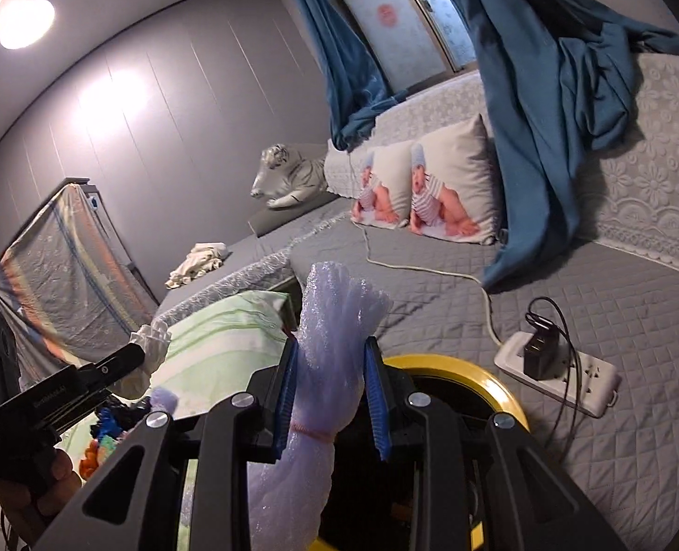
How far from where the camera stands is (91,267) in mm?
1486

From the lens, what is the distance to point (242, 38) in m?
1.802

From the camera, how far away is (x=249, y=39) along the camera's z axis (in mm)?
1823

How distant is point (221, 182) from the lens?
84.07 inches

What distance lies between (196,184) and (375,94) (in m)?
1.558

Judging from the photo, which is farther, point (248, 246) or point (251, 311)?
point (248, 246)

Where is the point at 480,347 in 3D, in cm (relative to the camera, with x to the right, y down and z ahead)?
(23.7, 12.1, 42.9)

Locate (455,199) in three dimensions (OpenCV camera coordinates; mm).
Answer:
(347, -224, 784)

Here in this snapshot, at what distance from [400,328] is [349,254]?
19.45 inches

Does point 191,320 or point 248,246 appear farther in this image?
point 248,246

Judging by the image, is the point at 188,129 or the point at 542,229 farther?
the point at 188,129

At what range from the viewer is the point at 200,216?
214.9 cm

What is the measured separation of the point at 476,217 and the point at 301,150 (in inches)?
69.48

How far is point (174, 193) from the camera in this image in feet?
6.640

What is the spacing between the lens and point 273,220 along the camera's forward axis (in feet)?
6.877

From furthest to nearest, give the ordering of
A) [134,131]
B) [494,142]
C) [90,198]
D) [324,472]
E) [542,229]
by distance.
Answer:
[134,131], [90,198], [494,142], [542,229], [324,472]

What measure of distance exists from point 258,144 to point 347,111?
90.5cm

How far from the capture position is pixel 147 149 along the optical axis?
6.018 ft

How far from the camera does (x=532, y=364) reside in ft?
0.971

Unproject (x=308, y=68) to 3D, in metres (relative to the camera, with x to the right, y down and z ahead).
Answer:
(-0.266, -1.868, 2.085)

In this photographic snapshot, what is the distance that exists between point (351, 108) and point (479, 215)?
1.302 metres

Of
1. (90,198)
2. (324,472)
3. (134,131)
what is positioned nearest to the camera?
(324,472)

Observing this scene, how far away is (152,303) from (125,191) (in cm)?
99.9
